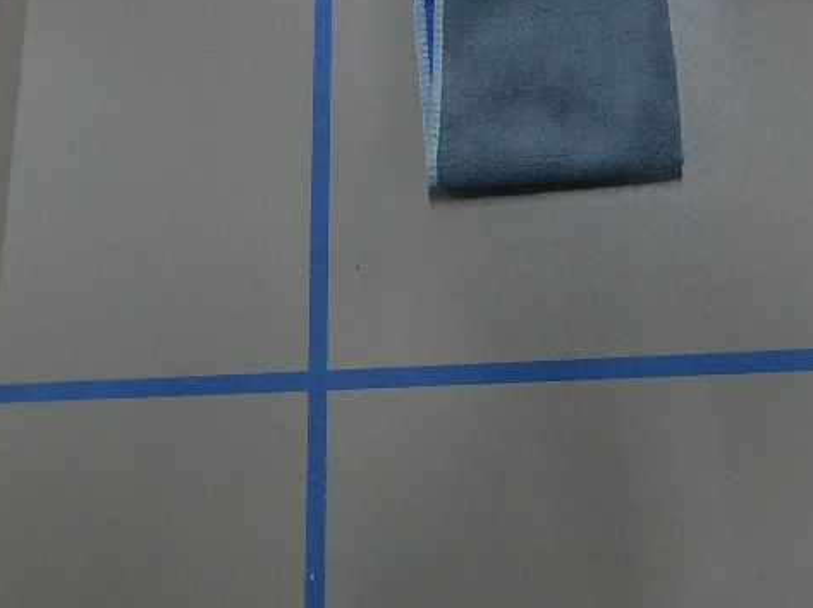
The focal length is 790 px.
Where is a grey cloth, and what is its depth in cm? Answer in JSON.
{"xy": [544, 33], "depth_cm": 40.3}
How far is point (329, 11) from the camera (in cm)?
43.7
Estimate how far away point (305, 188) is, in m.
0.419
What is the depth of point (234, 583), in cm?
38.6
